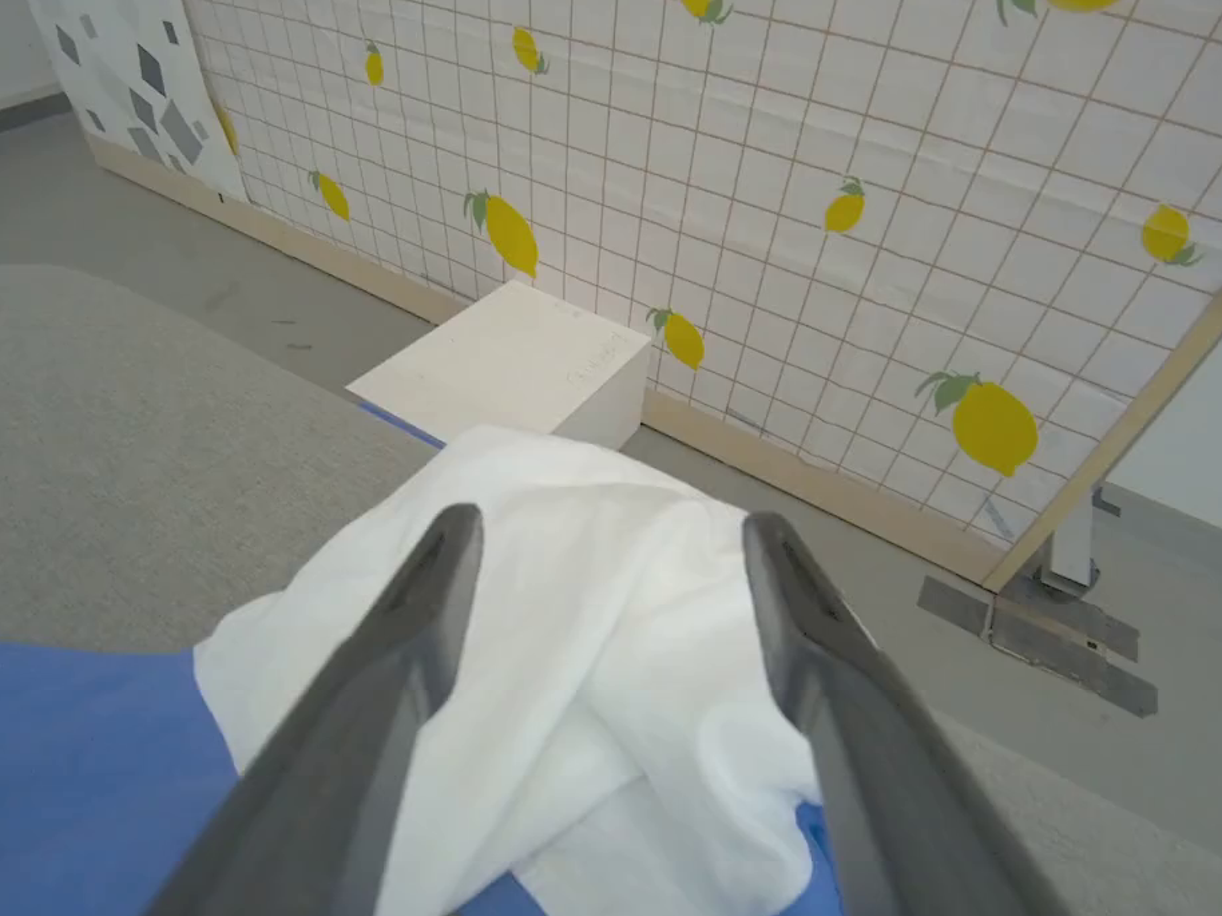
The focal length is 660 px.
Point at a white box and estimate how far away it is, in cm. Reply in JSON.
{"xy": [512, 364], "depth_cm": 75.7}
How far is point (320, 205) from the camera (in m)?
1.018
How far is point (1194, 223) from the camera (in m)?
0.463
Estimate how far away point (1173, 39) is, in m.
0.415
